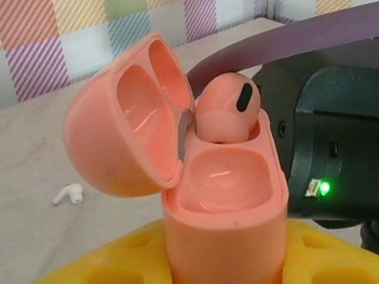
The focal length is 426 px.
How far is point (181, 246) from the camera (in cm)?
6.4
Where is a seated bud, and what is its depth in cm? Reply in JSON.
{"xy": [229, 106], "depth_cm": 9.4}
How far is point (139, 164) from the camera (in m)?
0.060
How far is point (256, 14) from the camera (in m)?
1.029
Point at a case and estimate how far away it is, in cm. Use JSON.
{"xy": [210, 205], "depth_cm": 6.9}
